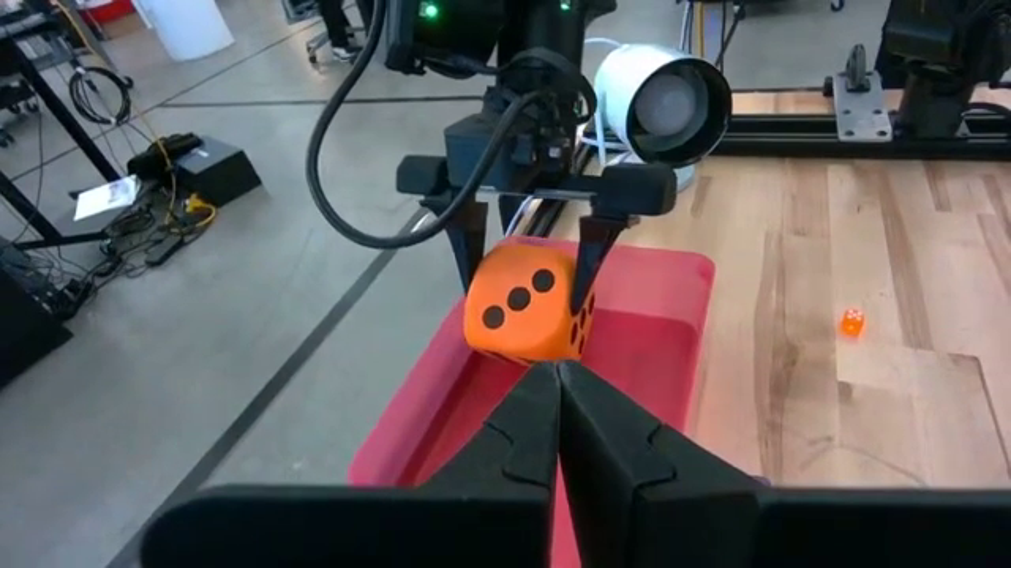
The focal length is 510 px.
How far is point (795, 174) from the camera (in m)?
0.56
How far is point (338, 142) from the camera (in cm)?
313.7
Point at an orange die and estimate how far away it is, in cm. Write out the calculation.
Location: (522, 324)
Opposite edges: (469, 289), (591, 316)
Size in the image = √((591 − 469)² + (316 − 289)²) = 125 px
True size ≈ 9.2 cm
Distance from the camera = focal length × true size / size in the image = 510 × 9.2 / 125 = 37.5 cm
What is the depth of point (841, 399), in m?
0.35
